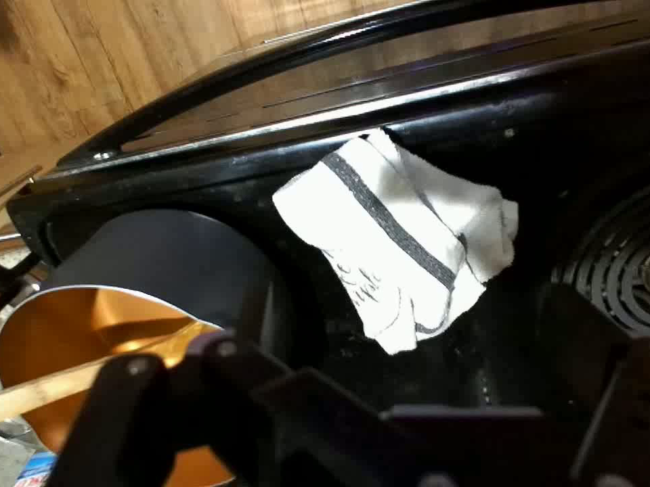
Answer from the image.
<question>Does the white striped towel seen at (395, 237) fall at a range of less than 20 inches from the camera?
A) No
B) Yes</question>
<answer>B) Yes</answer>
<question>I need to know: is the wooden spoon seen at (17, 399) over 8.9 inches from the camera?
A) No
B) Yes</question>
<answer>B) Yes</answer>
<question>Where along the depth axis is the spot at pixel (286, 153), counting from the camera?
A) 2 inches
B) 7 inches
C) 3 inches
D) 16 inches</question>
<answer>D) 16 inches</answer>
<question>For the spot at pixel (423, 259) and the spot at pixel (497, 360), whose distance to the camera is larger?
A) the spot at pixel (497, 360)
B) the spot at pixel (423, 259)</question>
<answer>A) the spot at pixel (497, 360)</answer>
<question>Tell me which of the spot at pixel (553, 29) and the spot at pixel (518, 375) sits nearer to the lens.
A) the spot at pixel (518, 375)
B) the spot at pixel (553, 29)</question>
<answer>B) the spot at pixel (553, 29)</answer>
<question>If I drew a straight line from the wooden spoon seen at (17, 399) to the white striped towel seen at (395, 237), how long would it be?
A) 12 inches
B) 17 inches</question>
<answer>A) 12 inches</answer>
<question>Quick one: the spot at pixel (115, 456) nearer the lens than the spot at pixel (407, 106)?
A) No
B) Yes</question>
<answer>B) Yes</answer>
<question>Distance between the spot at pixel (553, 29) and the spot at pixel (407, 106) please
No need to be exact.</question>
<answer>6 inches</answer>
